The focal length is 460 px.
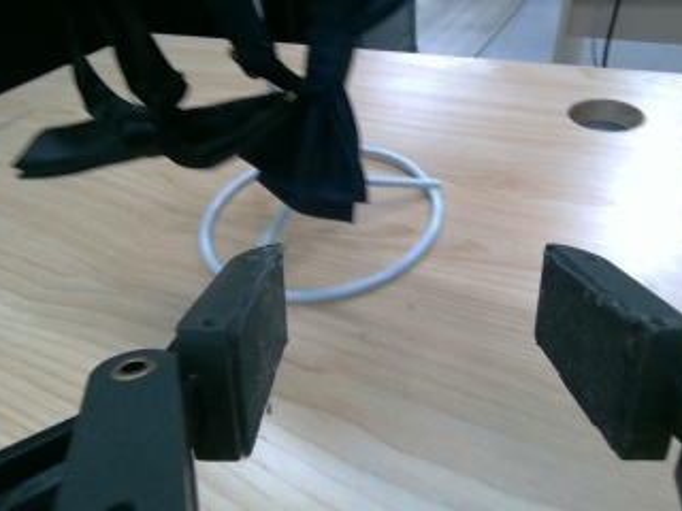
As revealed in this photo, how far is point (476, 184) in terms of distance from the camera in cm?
27.0

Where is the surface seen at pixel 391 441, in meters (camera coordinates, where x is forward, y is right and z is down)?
(0.165, 0.018, 0.067)

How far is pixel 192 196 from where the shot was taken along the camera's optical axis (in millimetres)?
298

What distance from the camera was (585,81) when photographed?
35.1 centimetres

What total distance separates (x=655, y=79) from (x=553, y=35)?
219.7 cm

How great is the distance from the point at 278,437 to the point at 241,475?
1.7 cm

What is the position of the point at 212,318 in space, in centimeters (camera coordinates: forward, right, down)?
(7.4, -2.0, 1.0)

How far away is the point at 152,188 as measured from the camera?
1.029 ft

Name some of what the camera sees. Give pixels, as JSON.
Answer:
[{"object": "bow tie", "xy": [288, 137]}]

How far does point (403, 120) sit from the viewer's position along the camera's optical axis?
1.107 ft

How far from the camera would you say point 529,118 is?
1.046ft

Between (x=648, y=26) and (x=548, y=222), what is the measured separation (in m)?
1.297

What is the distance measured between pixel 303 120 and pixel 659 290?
17.1 cm

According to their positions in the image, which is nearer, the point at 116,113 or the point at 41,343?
the point at 116,113

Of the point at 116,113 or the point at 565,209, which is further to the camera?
the point at 565,209

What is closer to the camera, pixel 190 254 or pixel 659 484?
pixel 659 484

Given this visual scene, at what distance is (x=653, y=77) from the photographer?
0.343m

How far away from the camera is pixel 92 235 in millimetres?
284
